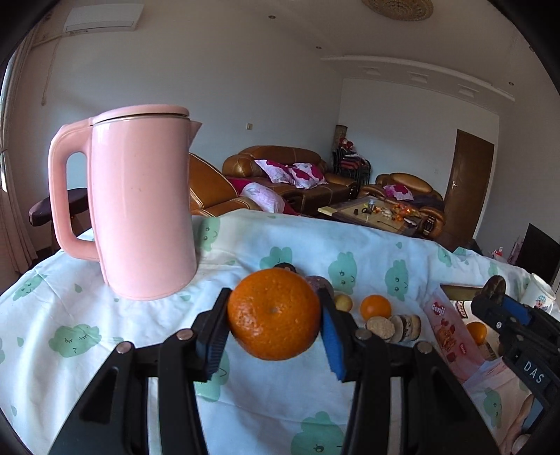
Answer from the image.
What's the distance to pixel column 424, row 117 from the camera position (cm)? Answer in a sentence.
Pixel column 424, row 117 has a depth from the camera of 296.4 centimetres.

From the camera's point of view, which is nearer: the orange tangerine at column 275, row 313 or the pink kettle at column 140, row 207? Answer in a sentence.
The orange tangerine at column 275, row 313 and the pink kettle at column 140, row 207 differ in depth, and the closer of them is the orange tangerine.

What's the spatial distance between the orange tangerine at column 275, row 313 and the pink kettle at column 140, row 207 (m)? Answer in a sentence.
The vector from the orange tangerine at column 275, row 313 to the pink kettle at column 140, row 207 has a length of 0.176 metres.

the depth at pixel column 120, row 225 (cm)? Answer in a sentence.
The camera sees pixel column 120, row 225 at a depth of 18.0 centimetres.

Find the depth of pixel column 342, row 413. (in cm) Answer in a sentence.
In camera coordinates, pixel column 342, row 413 has a depth of 12.7 centimetres.

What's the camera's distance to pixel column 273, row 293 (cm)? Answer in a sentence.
The z-distance from the camera to pixel column 273, row 293 is 9.6 centimetres.

